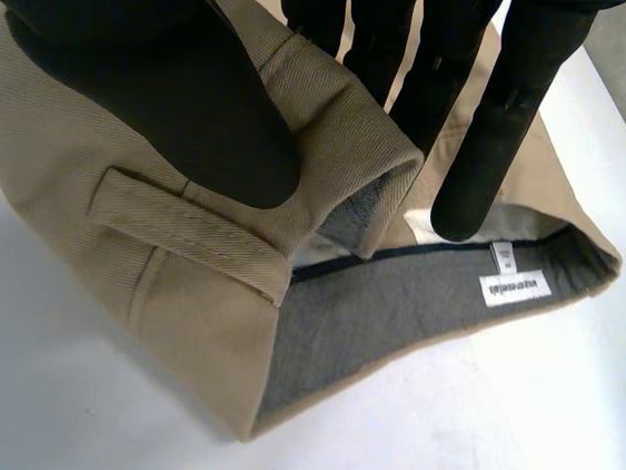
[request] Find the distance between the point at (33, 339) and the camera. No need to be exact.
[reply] Approximately 122mm
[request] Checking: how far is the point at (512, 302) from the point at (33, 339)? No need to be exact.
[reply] Approximately 230mm
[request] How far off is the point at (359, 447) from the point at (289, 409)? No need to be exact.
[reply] Approximately 34mm
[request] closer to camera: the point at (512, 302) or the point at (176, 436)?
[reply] The point at (176, 436)
